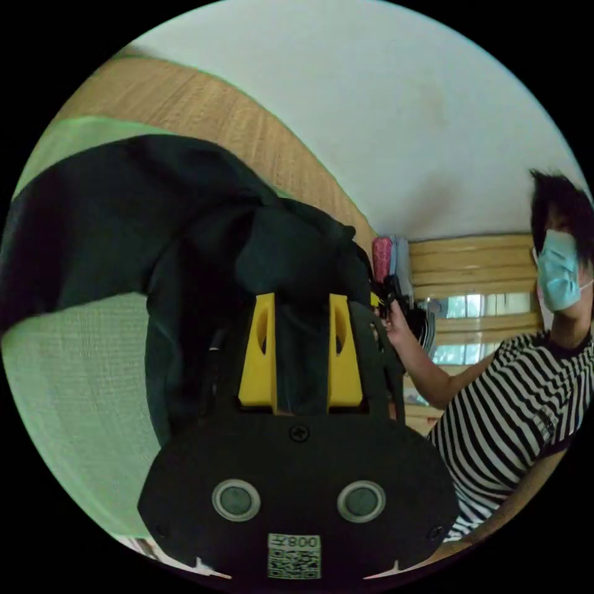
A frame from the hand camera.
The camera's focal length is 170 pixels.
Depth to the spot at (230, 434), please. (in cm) around 4.5 cm
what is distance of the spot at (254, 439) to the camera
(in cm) around 4.4 cm
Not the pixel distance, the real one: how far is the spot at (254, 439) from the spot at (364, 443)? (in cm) around 3.5 cm
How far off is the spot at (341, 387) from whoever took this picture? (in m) around 0.067 m
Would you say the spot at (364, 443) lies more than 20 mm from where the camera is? yes
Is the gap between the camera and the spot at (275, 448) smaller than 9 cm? yes
